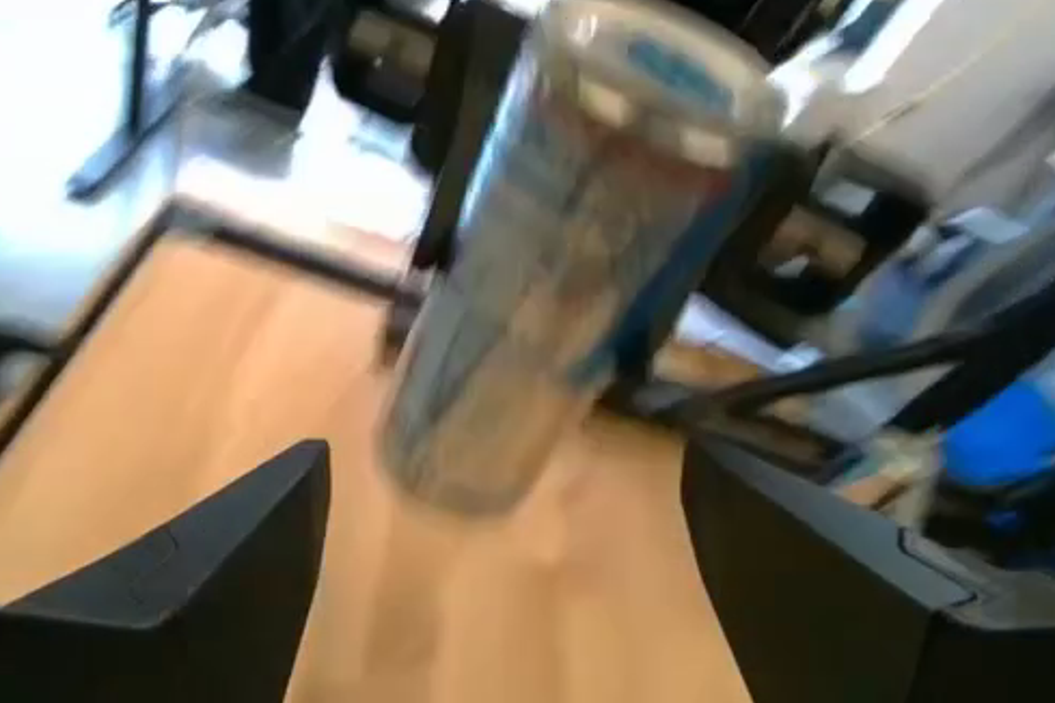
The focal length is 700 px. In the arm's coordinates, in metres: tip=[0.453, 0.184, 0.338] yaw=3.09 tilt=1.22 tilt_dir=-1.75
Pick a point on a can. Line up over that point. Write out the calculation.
Can: pixel (579, 231)
Spot straight below the gripper: below the picture
Gap right in the picture ~ 0.010 m
Gap up in the picture ~ 0.041 m
Picture right, in the arm's axes = (cos(yaw), sin(yaw)) = (cos(3.09), sin(3.09)) = (-0.999, 0.052)
Picture up, in the arm's axes = (-sin(yaw), cos(yaw)) = (-0.052, -0.999)
Move = gap right * picture right + gap up * picture up = 0.010 * (-0.999, 0.052) + 0.041 * (-0.052, -0.999) = (-0.012, -0.040) m
New position = tip + move = (0.453, 0.184) + (-0.012, -0.040) = (0.441, 0.144) m
Distance to move = sqrt((-0.012)**2 + (-0.040)**2) = 0.042 m
Lined up to begin with (within 0.02 m)? 0.042 >= 0.02, so no
